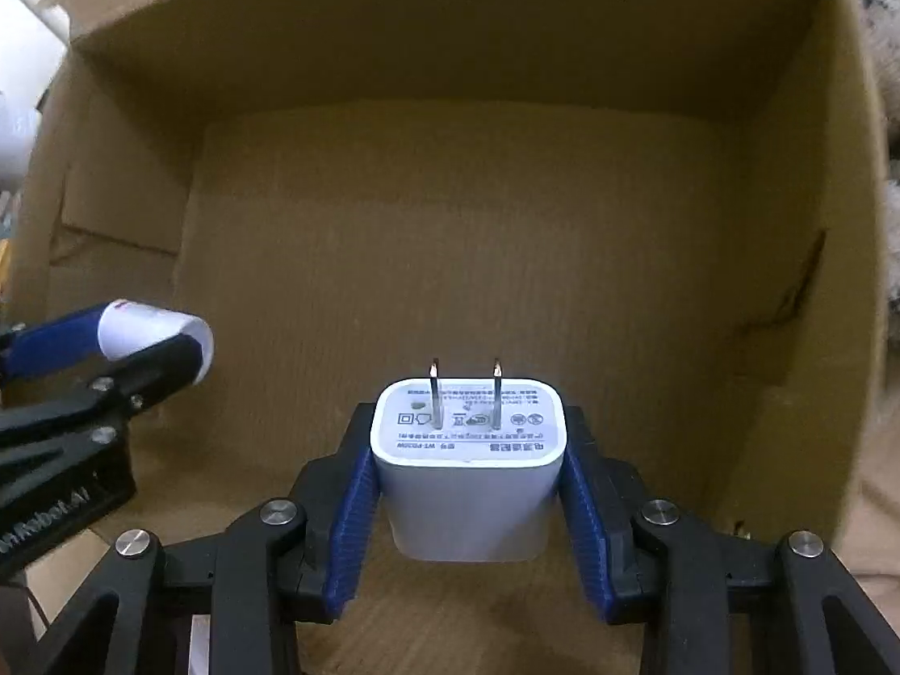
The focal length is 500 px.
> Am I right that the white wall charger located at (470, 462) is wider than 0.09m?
No.
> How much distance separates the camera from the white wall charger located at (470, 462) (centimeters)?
9.6cm from the camera.
